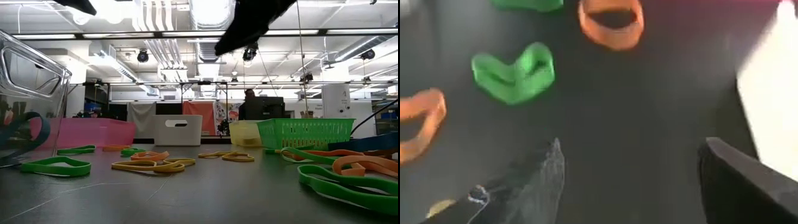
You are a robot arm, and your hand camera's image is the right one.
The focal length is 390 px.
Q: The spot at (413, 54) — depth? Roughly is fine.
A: 31 centimeters
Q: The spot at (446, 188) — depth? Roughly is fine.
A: 27 centimeters
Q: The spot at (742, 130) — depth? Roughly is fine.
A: 34 centimeters
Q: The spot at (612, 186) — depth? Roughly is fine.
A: 30 centimeters
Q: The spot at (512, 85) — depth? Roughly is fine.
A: 31 centimeters
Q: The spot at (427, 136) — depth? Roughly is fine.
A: 28 centimeters
